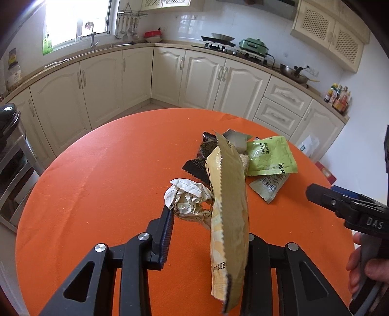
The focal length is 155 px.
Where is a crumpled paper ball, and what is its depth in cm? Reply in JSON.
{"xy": [187, 199], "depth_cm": 10.2}
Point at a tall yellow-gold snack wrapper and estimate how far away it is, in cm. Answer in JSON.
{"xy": [228, 206], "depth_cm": 7.8}
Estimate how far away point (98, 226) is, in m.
0.154
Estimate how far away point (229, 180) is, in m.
0.088
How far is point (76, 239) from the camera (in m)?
0.133
